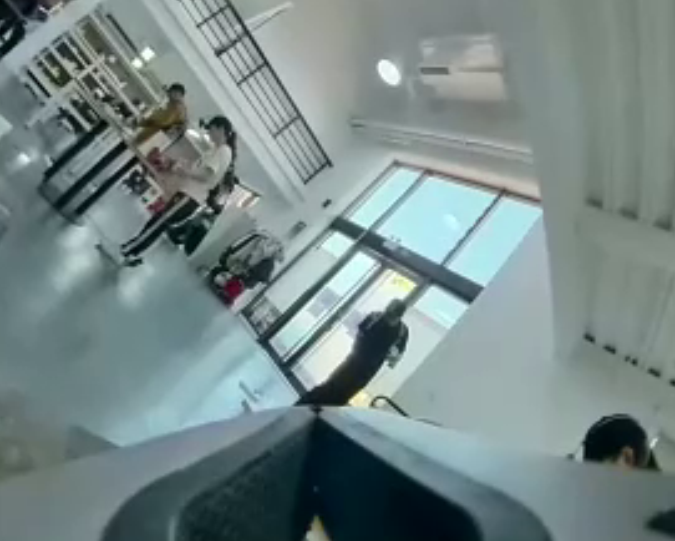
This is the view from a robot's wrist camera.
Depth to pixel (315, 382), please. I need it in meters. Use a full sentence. From the viewpoint of this photo, pixel (315, 382) is 5.44 m away.
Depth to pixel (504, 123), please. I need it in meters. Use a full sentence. From the viewpoint of this photo, pixel (504, 123) is 5.73 m away.
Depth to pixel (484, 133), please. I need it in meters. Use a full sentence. From the viewpoint of this photo, pixel (484, 133) is 5.95 m away.
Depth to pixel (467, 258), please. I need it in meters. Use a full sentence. From the viewpoint of this photo, pixel (467, 258) is 5.48 m away.
